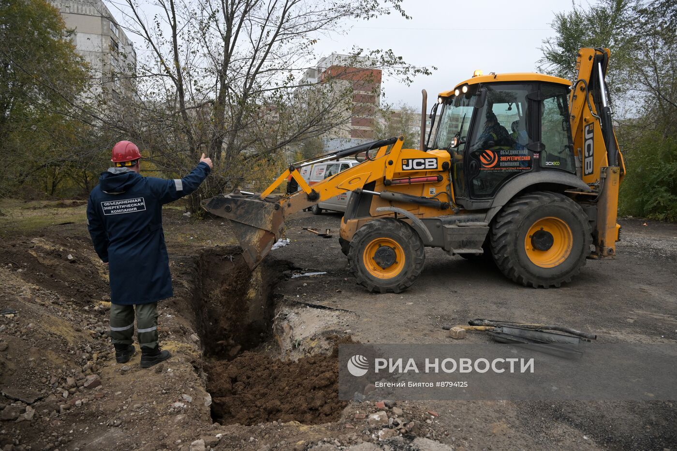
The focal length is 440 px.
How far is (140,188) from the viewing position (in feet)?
12.6

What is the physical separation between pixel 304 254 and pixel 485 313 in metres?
4.28

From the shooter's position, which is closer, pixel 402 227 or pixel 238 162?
pixel 402 227

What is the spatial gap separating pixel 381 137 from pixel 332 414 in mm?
31543

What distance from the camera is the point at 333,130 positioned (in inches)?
474

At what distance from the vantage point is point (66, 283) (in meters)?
5.61

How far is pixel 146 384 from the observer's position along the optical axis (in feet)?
11.6

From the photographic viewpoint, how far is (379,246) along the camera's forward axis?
6.11 m

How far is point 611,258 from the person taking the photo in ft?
21.5

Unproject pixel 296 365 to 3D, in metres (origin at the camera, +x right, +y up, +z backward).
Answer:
(-0.41, -1.39, -4.38)

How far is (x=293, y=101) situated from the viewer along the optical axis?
11062mm

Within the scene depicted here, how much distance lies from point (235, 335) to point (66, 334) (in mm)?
2745

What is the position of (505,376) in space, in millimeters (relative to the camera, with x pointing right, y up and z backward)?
(1379, -1253, -3660)

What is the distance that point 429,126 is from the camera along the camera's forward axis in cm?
782

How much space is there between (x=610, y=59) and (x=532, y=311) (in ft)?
44.0

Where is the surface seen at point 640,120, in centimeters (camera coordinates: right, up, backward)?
(1037, 360, -1518)

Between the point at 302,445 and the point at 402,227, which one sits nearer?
the point at 302,445

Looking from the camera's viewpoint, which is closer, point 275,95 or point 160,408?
point 160,408

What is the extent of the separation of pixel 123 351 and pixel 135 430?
120 cm

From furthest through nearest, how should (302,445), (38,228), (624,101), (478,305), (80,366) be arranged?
(624,101) → (38,228) → (478,305) → (80,366) → (302,445)

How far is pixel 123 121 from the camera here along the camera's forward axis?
10250mm

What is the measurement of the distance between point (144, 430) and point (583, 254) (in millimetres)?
5863

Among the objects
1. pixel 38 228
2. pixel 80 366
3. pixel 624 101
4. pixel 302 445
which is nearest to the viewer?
pixel 302 445
